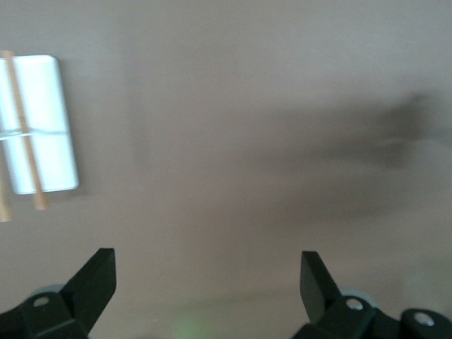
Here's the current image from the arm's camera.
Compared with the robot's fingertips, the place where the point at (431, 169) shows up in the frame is higher.
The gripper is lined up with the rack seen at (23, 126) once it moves 29.2 cm to the left and 7.0 cm up.
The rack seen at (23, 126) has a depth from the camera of 46.0 cm.
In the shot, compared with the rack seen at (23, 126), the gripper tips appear lower.
